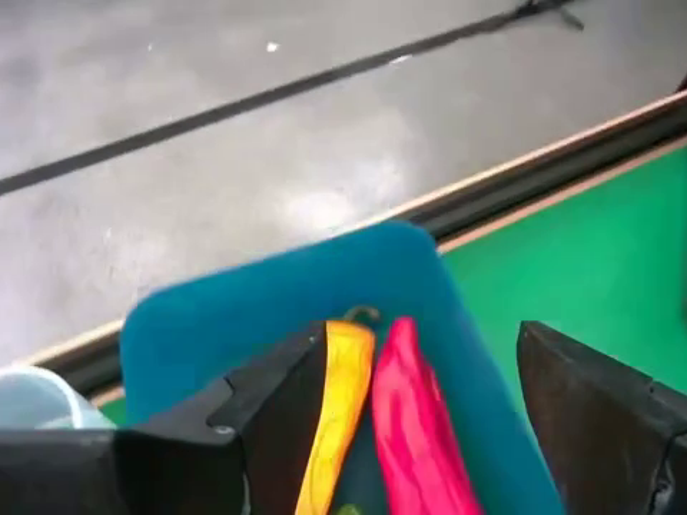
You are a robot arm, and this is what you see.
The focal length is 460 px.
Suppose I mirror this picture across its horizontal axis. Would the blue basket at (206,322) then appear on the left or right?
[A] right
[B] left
[B] left
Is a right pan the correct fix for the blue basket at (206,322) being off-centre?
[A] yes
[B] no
[B] no
